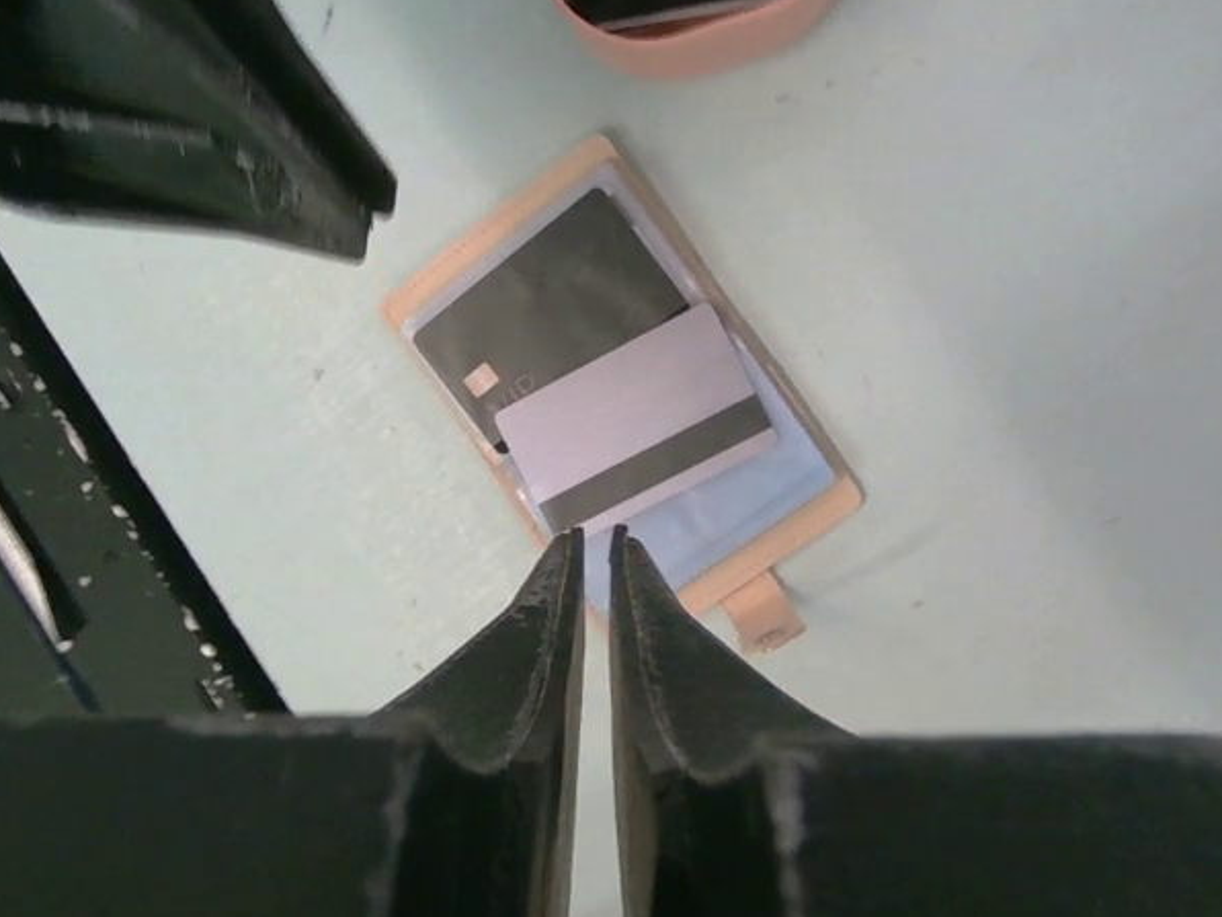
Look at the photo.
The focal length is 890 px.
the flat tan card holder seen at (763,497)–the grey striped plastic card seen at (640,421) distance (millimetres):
49
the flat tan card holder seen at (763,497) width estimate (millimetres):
101
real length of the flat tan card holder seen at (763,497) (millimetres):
183
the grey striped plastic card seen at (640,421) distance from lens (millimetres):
306
